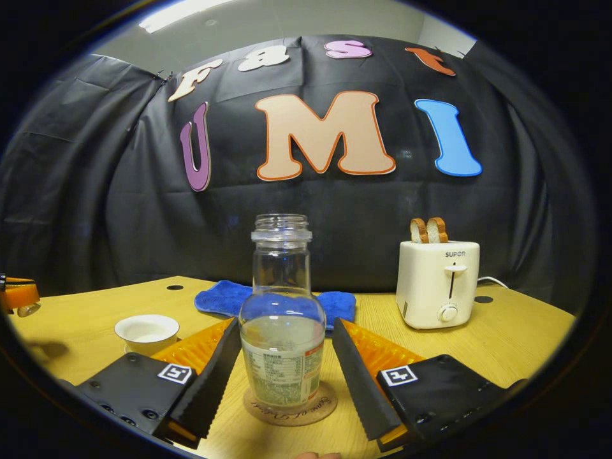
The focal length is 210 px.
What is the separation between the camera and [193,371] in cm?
6.1

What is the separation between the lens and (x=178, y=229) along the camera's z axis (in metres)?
0.64

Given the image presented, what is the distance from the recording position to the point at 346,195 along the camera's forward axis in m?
0.56

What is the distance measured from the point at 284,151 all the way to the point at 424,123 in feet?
1.57

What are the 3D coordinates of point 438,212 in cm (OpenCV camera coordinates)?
(38.7, -5.9, 49.9)

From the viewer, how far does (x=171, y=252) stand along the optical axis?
633mm

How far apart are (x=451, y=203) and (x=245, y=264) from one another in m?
0.69

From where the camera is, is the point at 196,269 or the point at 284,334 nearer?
the point at 284,334

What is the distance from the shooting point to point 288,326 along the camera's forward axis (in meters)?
0.13

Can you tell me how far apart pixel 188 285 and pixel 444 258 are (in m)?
0.73

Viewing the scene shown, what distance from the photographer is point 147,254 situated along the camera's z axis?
2.025ft

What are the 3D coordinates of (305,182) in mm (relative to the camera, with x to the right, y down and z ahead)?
(-2, -158, 586)

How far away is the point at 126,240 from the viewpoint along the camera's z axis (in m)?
0.59

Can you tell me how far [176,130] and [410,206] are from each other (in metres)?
0.98

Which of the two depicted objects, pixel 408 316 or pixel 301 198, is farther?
pixel 301 198

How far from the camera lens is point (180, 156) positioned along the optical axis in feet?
2.17

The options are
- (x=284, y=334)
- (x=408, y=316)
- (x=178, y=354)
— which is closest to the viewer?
(x=178, y=354)

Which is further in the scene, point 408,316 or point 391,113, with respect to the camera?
point 391,113

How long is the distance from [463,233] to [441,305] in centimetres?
33.6

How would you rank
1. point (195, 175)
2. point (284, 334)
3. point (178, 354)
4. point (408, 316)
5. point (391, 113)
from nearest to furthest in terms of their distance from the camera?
point (178, 354) < point (284, 334) < point (408, 316) < point (391, 113) < point (195, 175)

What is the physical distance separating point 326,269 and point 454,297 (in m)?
0.38

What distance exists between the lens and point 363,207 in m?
0.55

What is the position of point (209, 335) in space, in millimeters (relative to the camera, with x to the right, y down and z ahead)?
(-65, 82, 109)
